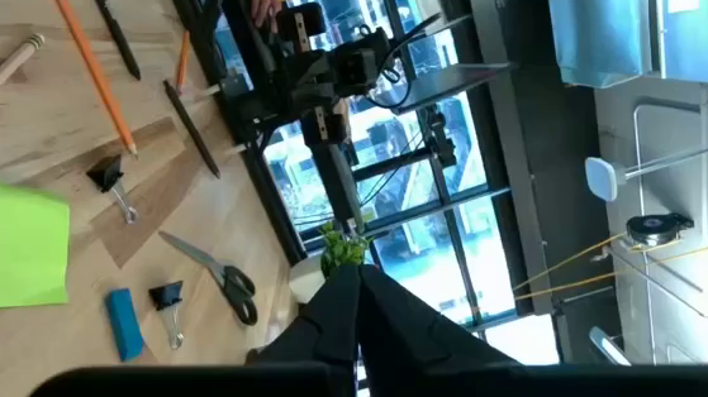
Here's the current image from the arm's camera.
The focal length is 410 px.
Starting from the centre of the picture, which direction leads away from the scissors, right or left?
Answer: Right.
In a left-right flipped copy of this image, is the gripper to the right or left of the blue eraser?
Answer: Left.
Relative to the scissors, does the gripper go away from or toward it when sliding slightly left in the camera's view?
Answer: Toward.
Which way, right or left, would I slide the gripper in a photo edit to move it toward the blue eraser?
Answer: Left.
